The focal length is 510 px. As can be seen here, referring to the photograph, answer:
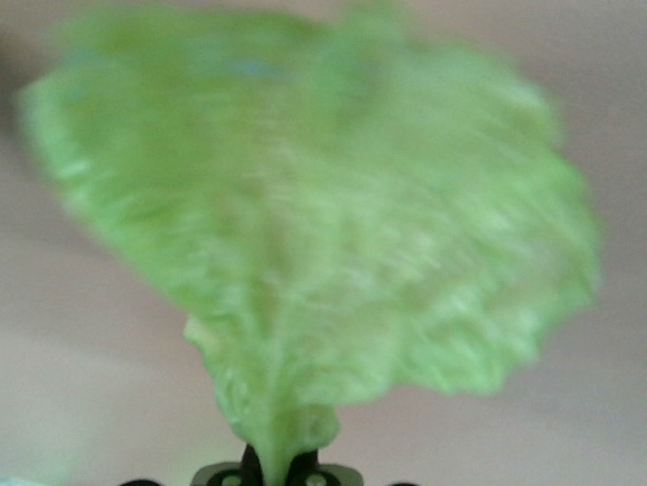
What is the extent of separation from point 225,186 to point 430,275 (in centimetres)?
6.4

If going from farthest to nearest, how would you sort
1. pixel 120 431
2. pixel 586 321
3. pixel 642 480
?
pixel 120 431 > pixel 642 480 > pixel 586 321

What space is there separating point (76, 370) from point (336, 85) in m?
0.283

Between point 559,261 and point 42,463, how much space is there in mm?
437

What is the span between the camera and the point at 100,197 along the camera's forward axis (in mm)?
135

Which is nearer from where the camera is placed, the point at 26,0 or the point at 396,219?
the point at 396,219

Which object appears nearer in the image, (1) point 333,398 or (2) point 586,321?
(1) point 333,398

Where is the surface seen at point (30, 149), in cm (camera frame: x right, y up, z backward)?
(-13.3, 4.3, -22.9)

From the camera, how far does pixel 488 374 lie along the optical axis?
21.6cm

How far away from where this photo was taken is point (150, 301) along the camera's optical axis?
0.898ft

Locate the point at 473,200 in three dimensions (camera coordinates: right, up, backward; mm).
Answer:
(41, 12, -138)

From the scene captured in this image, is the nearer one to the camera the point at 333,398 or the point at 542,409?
the point at 333,398

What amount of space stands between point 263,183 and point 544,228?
9.6cm

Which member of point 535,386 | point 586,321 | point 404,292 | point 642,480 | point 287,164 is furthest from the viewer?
point 642,480

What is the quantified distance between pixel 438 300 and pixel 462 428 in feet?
0.546

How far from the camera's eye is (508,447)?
0.949 ft

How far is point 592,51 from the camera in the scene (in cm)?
16.4

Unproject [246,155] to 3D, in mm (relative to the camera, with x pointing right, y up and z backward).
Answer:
(-21, 24, -137)

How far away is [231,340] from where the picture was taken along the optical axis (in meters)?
0.158

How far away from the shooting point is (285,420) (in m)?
0.145

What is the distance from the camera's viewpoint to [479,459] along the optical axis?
30.1 centimetres

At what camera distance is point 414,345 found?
184 millimetres
